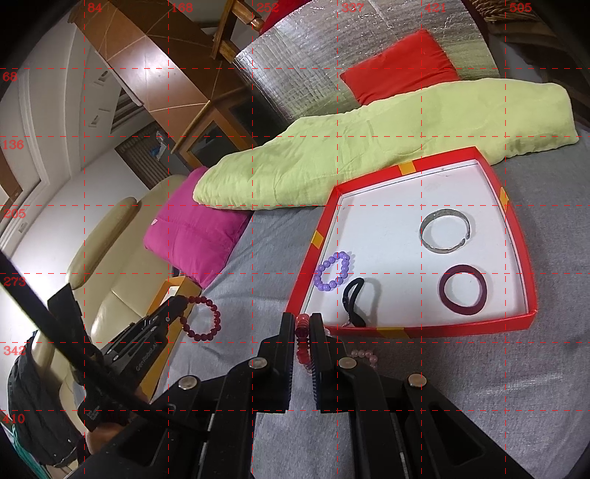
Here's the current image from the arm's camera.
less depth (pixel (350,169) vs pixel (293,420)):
pixel (293,420)
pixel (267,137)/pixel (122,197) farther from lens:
pixel (122,197)
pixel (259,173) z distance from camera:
18 inches
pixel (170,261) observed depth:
24 inches
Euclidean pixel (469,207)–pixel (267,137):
37 inches
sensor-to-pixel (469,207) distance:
8 inches
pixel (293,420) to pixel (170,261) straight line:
23 inches
